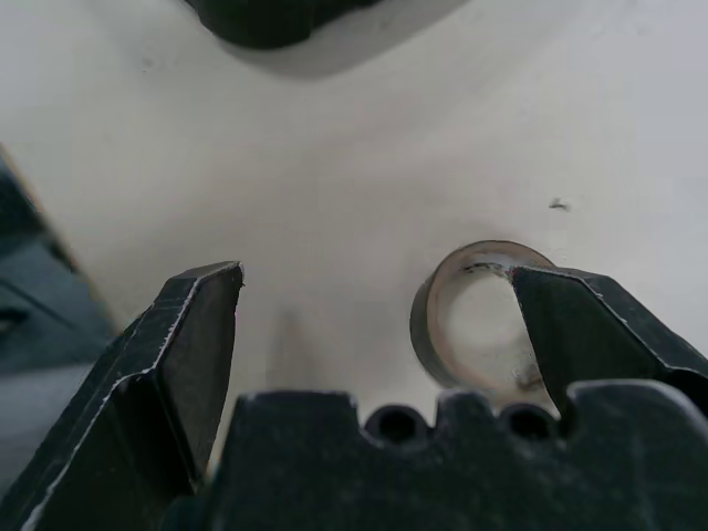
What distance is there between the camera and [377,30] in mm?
180

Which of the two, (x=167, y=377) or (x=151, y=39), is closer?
(x=167, y=377)

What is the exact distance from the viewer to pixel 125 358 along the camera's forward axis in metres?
0.06

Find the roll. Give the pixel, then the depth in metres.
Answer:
(476, 322), 0.143 metres

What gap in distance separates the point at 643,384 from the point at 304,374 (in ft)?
0.31

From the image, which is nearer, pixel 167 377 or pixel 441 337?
pixel 167 377

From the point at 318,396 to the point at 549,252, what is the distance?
12.6cm

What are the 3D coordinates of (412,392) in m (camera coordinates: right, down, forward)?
(0.020, 0.039, 0.134)

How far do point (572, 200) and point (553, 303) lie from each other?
0.313 feet

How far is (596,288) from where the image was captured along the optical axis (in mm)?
75

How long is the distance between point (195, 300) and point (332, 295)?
7.3cm

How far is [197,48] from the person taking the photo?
17.4cm

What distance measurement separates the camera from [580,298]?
77mm

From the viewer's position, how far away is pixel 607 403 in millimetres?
53

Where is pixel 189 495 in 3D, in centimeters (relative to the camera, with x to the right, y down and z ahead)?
(-2.4, 3.5, 6.6)

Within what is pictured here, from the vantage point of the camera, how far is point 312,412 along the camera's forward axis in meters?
0.06

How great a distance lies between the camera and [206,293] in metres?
0.08

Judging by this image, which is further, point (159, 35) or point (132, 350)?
point (159, 35)
